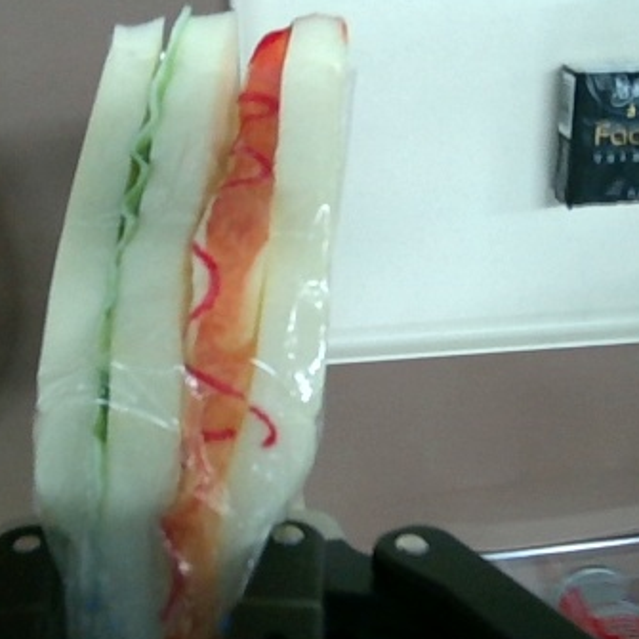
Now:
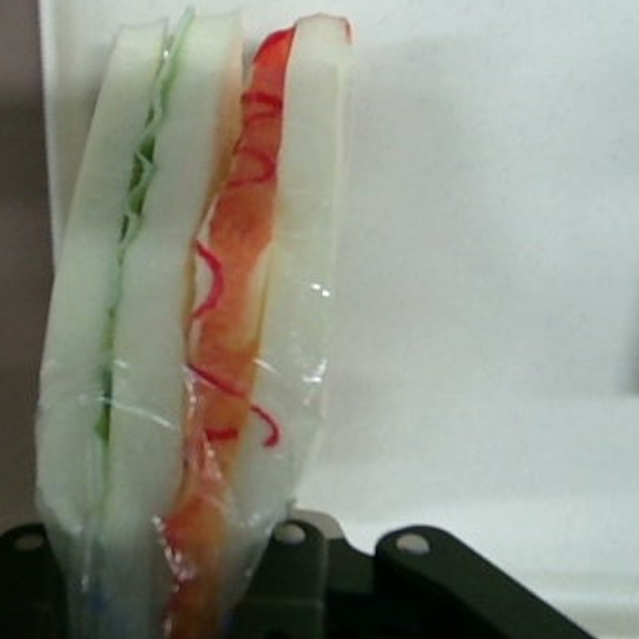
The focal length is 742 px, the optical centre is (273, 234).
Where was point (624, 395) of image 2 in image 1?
[538, 208]
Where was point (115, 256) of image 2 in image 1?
moved
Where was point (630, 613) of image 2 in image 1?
[560, 332]
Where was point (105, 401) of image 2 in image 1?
moved
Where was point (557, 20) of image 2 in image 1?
[475, 23]
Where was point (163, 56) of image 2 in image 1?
moved
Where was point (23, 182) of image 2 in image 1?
hidden
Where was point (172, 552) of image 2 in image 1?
on the gripper
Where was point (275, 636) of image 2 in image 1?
on the gripper
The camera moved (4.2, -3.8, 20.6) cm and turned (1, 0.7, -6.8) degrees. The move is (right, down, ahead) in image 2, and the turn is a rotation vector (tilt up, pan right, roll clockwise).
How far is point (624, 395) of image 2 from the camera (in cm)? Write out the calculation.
Same point in image 1: (538, 208)
Lens distortion: small
Without the rotation = (538, 208) rotated by (-1, -0.7, 6.8) degrees = (528, 252)
Shift in y = 252 - 395 = -143 px
Pixels from centre = 252 - 234 = 18 px
Depth = (focal length * move down - pixels from centre * move ahead) / shift = (742 * (-3.8) - 18 * 20.6) / (-143) = (-2819.6 - 370.8) / (-143) = -3190.4 / (-143) = 22.3 cm
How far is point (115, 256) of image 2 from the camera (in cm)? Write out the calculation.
Same point in image 1: it moved, so can't triangulate
Estimated depth ≈ 14.1 cm
